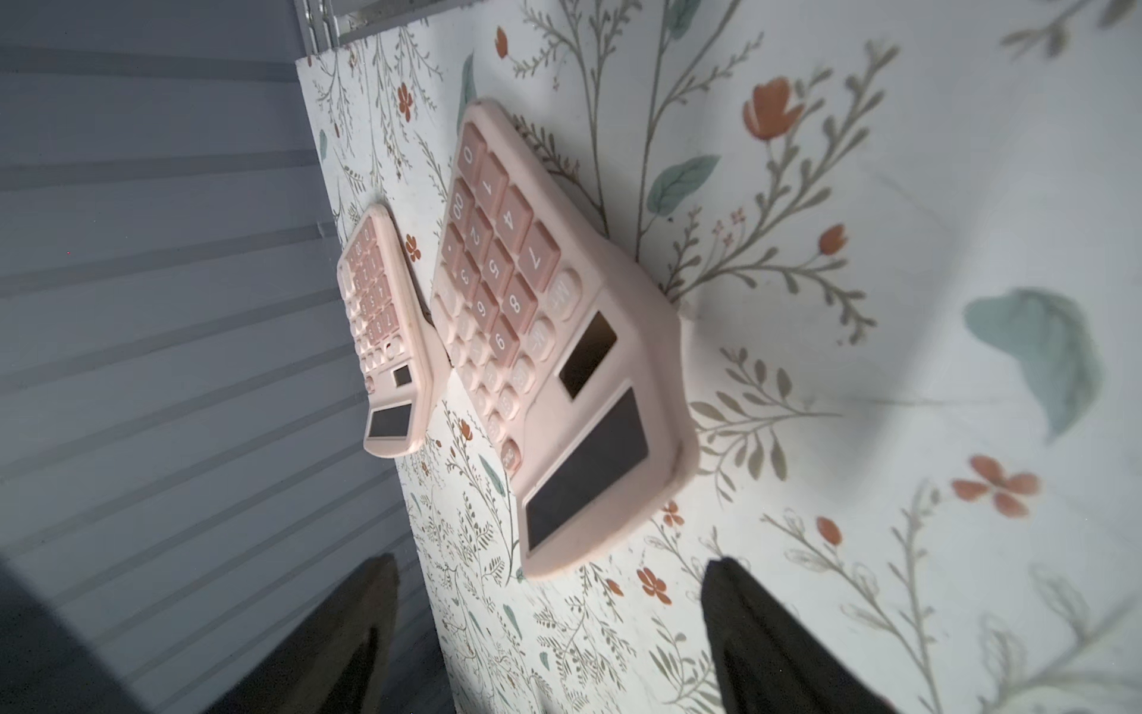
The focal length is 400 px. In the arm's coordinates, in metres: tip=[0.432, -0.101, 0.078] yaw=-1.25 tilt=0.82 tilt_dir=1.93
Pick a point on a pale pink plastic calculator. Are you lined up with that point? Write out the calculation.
Pale pink plastic calculator: pixel (557, 347)
Spot straight below the gripper: (618, 520)
Gap right in the picture ~ -0.044 m
Gap up in the picture ~ 0.026 m
Picture right, in the arm's axes = (cos(yaw), sin(yaw)) = (cos(-1.25), sin(-1.25)) = (0.315, -0.949)
Picture up, in the arm's axes = (-sin(yaw), cos(yaw)) = (0.949, 0.315)
Move = gap right * picture right + gap up * picture up = -0.044 * (0.315, -0.949) + 0.026 * (0.949, 0.315) = (0.011, 0.050) m
Target = tip + move = (0.432, -0.101) + (0.011, 0.050) = (0.443, -0.051) m
Distance to move = sqrt(0.011**2 + 0.050**2) = 0.051 m
Lined up (within 0.02 m)? 0.051 >= 0.02, so no
